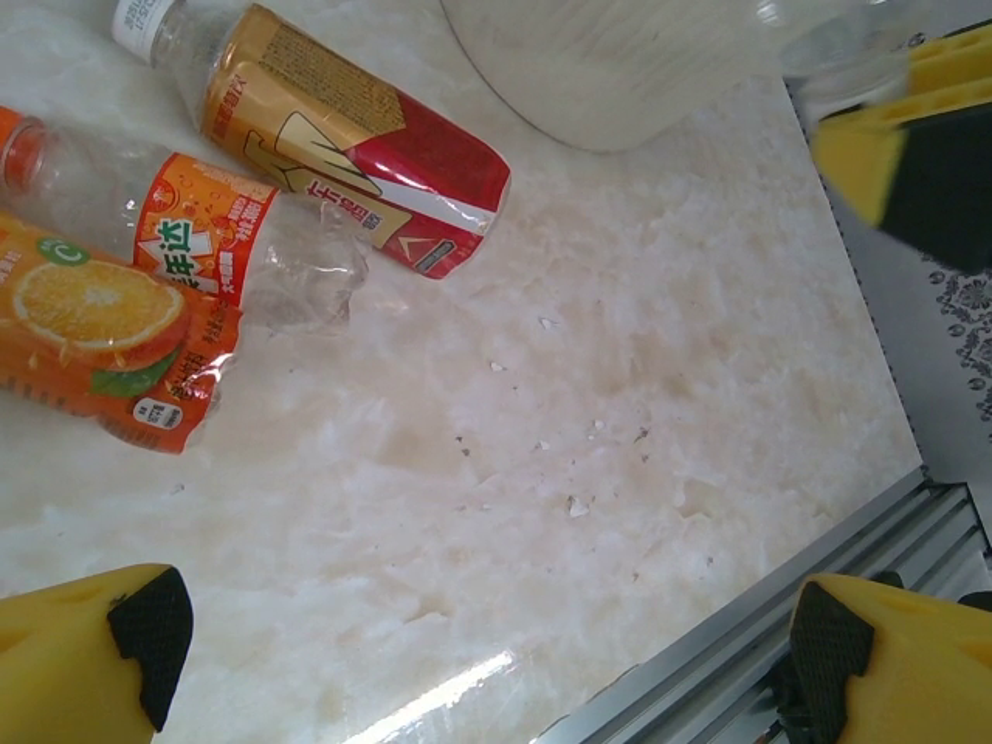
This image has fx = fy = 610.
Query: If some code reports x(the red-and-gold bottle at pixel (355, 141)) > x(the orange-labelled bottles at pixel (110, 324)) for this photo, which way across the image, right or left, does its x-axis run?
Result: right
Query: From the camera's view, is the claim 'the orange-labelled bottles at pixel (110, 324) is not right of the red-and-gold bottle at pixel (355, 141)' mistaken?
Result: no
